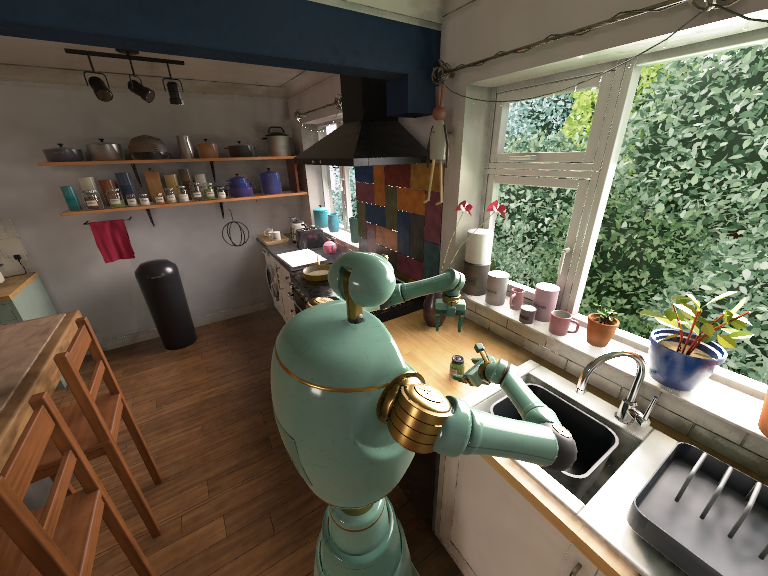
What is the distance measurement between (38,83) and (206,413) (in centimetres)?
282.5

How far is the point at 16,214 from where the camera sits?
8.201ft

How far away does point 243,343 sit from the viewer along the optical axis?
3185 millimetres

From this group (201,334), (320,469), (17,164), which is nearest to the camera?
(320,469)

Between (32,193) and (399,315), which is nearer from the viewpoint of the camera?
(399,315)

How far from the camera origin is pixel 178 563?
4.815 ft

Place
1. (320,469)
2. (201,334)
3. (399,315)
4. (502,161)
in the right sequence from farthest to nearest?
(201,334) > (399,315) > (502,161) > (320,469)

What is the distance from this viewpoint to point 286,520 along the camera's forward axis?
5.347 feet

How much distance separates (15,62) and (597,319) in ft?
13.060

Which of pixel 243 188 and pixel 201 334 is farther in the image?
pixel 201 334

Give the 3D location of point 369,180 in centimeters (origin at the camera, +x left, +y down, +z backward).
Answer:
(10.7, -79.0, -225.5)

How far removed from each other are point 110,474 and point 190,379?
86.7 cm

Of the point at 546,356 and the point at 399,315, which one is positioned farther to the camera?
the point at 399,315

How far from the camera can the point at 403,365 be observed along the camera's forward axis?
24.15 inches

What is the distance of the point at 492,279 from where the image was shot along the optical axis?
1.535m

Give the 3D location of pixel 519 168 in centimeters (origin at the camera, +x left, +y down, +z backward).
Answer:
(-63.8, -56.3, -144.6)

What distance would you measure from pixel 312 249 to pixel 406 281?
1.307m

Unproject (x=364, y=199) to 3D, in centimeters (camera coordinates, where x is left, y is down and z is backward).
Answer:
(15.1, -68.7, -238.2)

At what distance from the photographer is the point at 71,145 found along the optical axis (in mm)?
2539

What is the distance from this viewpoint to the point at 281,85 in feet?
10.088

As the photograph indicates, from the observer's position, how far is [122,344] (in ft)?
10.426

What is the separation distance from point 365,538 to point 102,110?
3.608 meters

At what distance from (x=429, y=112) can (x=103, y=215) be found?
3.050 meters
